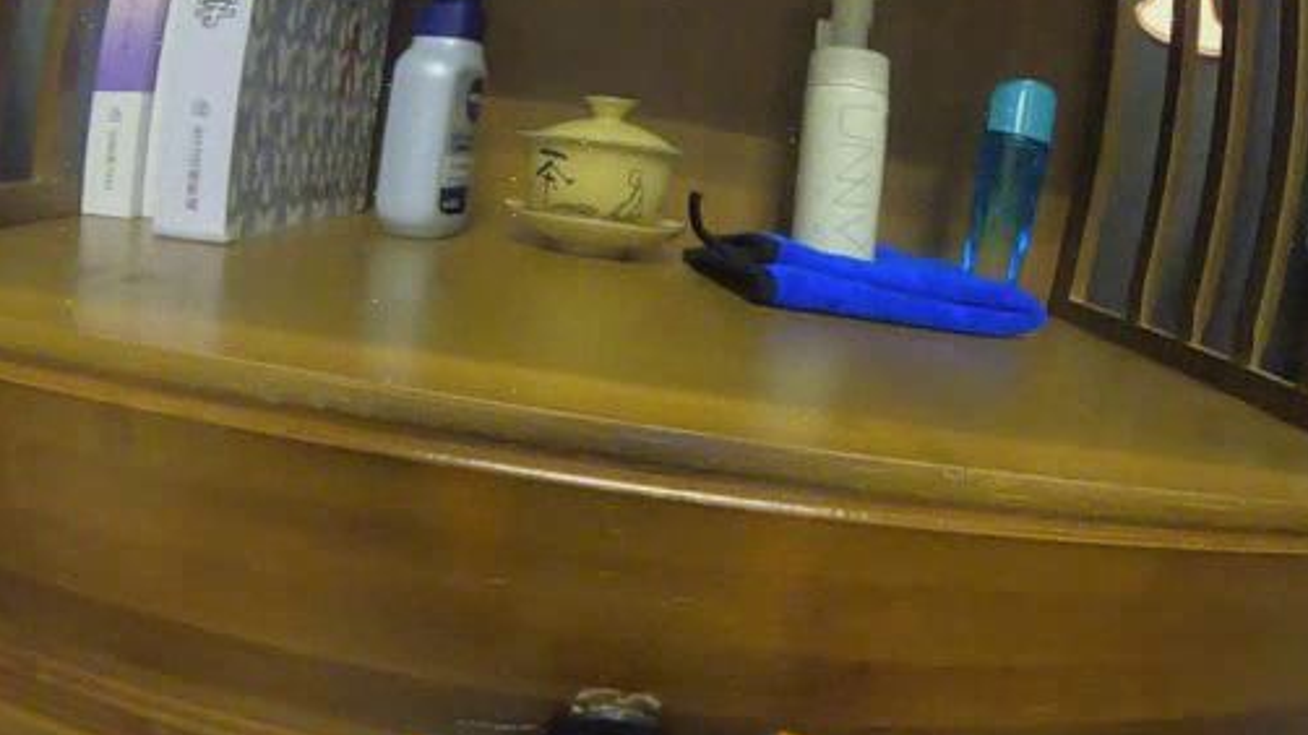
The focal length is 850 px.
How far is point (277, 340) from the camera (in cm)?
17.2
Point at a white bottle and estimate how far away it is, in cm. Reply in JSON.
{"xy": [433, 105], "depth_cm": 34.4}
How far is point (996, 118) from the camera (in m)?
0.373
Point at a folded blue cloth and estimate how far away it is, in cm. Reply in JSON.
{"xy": [866, 288], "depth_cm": 33.0}
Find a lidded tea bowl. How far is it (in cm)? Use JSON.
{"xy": [597, 175], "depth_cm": 36.5}
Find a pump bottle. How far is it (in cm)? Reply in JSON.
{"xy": [845, 115], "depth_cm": 38.7}
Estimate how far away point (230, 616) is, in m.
0.155
